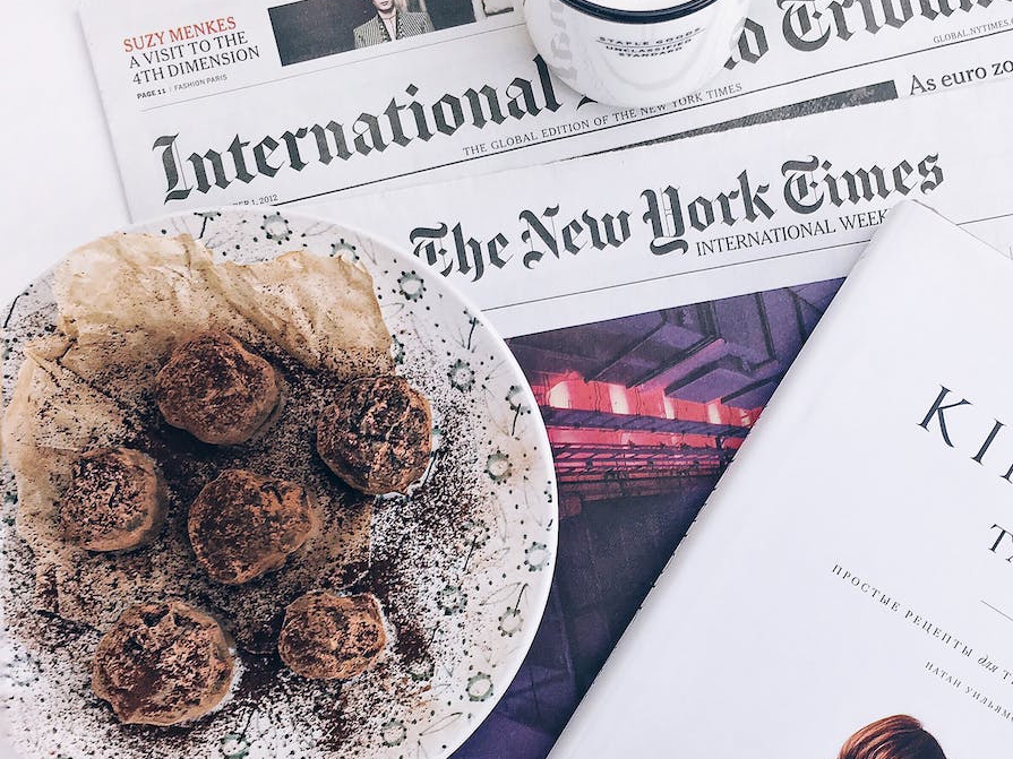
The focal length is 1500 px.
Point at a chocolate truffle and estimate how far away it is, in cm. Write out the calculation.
Position in the image: (162, 664)
Edges: (93, 674), (231, 654)
Size in pixels = √((231 - 93)² + (674 - 654)²) = 139 px
Real size ≈ 4.5 cm
Depth = focal length × real size / size in pixels = 1500 × 4.5 / 139 = 48.6 cm
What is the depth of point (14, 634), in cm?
49.1
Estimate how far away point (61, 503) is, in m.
0.49
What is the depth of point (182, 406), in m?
0.48
